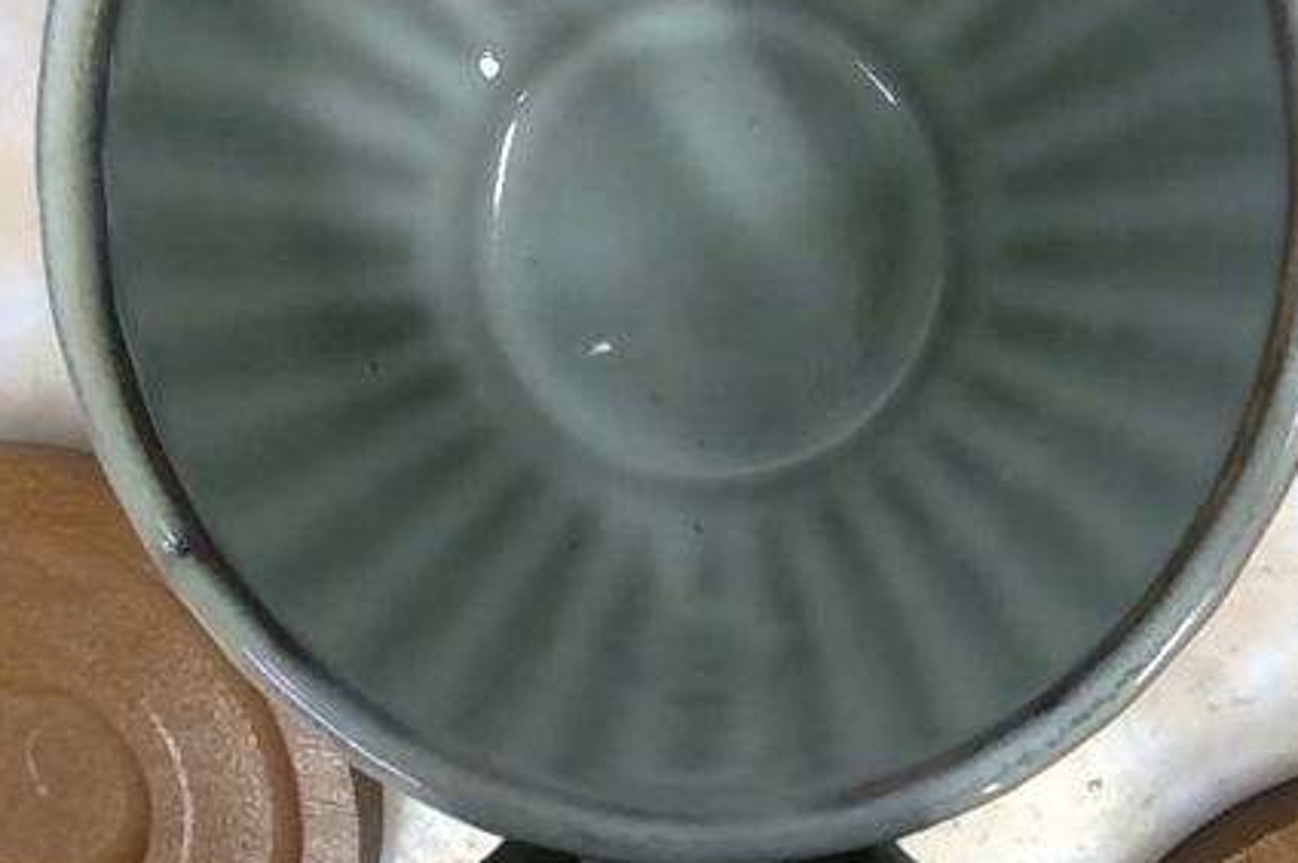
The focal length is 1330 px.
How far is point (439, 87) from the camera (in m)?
0.134
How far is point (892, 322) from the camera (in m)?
0.147
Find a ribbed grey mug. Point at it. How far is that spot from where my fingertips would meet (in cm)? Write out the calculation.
Where the fingertips would meet: pixel (701, 775), depth ≈ 14.9 cm
Ribbed grey mug: pixel (702, 237), depth ≈ 14.7 cm
Forward = object depth - fingertip depth = 14.7 - 14.9 = -0.2 cm
Right of the fingertips ≈ 0.0 cm
Down from the fingertips ≈ -6.0 cm
Total distance = sqrt(forward^2 + right^2 + down^2) = sqrt((-0.2)^2 + 0.0^2 + (-6.0)^2) = 6.0 cm
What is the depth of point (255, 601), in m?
0.107
